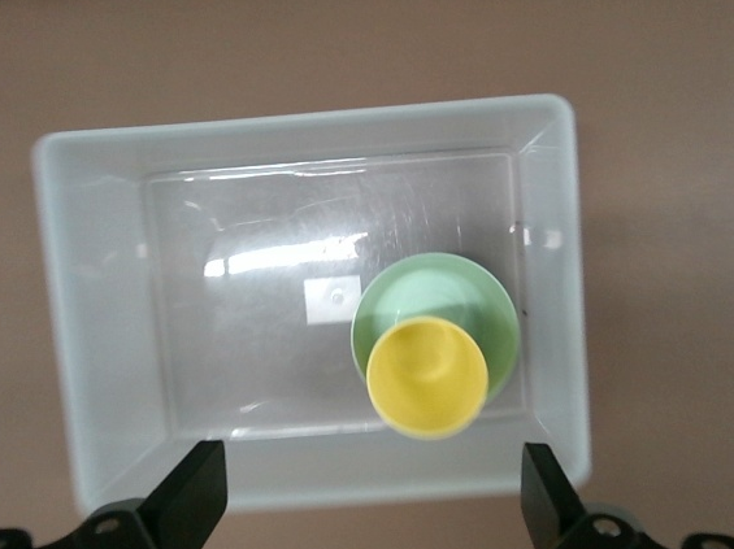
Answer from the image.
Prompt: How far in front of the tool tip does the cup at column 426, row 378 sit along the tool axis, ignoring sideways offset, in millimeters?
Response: 189 mm

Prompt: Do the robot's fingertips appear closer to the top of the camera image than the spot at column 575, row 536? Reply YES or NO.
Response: YES

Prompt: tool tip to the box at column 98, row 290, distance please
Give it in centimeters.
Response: 27.3 cm

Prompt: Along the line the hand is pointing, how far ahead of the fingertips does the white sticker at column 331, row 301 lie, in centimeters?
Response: 24.2 cm

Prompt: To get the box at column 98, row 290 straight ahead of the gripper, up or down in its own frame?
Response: up

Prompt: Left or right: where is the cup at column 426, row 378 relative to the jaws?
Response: right

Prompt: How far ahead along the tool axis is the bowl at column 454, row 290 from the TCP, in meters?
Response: 0.216 m

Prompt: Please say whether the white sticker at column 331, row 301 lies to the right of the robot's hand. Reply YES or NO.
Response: NO

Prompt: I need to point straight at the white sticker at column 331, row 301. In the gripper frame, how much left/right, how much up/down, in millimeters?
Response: left: 49 mm, up: 26 mm

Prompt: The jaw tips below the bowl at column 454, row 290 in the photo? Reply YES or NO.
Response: YES

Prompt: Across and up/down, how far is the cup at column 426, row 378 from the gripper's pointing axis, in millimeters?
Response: right: 25 mm, down: 21 mm

